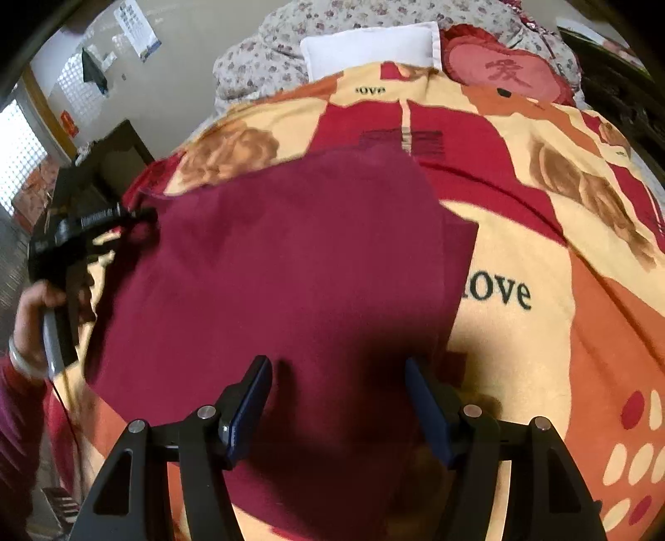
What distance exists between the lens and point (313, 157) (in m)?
0.176

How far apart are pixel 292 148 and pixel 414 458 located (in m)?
0.365

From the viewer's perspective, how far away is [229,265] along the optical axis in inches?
7.45

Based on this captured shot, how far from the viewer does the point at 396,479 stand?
4.33 inches

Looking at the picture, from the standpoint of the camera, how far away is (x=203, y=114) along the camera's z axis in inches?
40.60

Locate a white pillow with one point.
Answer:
(369,48)

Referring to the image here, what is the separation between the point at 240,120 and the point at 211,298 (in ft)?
1.098

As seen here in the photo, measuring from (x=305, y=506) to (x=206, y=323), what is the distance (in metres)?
0.145

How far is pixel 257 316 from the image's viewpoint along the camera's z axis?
0.534 ft

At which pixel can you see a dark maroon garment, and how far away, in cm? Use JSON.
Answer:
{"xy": [290, 266], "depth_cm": 16.4}

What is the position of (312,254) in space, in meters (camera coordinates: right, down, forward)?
(-0.014, -0.026, 0.159)

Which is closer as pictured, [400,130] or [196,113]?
[400,130]

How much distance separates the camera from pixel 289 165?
7.20 inches

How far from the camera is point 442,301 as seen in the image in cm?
12.2

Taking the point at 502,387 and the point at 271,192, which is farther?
the point at 271,192

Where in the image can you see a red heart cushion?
[503,69]

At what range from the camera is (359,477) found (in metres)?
0.111

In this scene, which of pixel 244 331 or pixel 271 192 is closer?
pixel 244 331

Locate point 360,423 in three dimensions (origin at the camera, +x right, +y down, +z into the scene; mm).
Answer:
(13, 65, 120)

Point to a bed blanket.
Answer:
(560, 291)

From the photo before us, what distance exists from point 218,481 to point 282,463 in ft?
0.294
